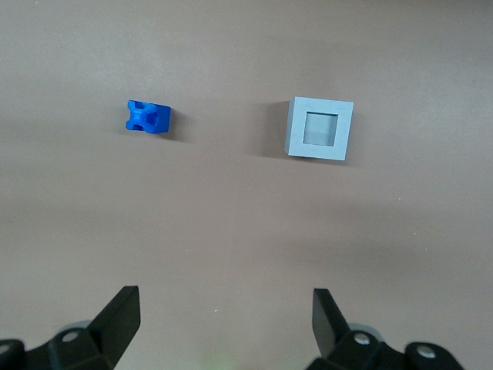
Prompt: How far am I from the block at [319, 122], measured at the fingertips? Use a full sentence.
Response: The block at [319, 122] sits 36.8 cm from the gripper's fingertips.

